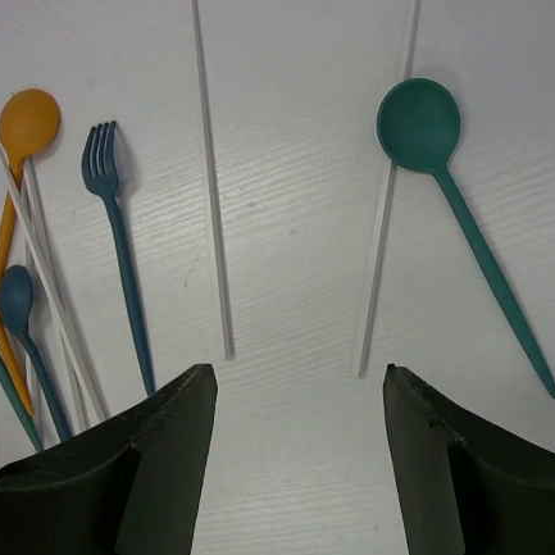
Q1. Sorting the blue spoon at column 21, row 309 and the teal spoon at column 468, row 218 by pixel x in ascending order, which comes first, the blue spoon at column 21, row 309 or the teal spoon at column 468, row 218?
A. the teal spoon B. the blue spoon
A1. B. the blue spoon

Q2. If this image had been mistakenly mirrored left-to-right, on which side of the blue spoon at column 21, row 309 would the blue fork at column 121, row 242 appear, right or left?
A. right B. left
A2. B. left

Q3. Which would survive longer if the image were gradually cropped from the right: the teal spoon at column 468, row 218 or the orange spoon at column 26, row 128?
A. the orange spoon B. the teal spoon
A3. A. the orange spoon

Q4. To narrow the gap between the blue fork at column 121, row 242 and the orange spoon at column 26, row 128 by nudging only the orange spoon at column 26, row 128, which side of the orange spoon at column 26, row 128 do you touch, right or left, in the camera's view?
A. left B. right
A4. A. left

